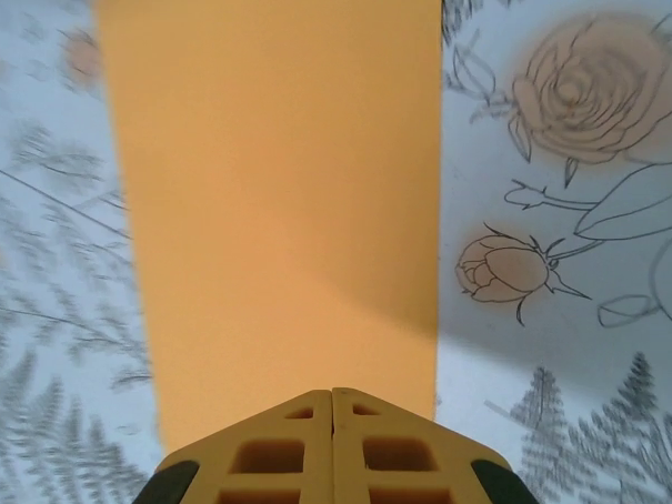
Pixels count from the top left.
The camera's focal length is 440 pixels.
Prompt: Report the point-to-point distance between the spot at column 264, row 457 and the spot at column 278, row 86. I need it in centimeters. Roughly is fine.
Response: 9 centimeters

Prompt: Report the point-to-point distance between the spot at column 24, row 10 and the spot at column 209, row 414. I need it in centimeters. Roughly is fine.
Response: 15 centimeters

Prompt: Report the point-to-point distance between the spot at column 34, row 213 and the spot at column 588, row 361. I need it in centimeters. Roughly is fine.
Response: 19 centimeters

